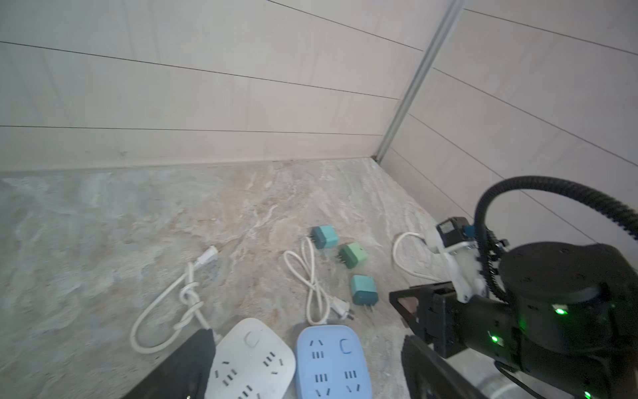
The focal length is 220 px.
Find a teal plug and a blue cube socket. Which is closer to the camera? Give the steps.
Teal plug: pixel (362, 283), depth: about 41.0 cm
Blue cube socket: pixel (324, 236), depth: about 46.3 cm
Compare the depths: 41.0 < 46.3
Closer to the camera: teal plug
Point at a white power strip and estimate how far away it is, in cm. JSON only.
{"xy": [253, 363], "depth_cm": 27.7}
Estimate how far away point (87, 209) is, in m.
0.394
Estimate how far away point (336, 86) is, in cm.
62.2
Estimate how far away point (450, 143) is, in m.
0.671
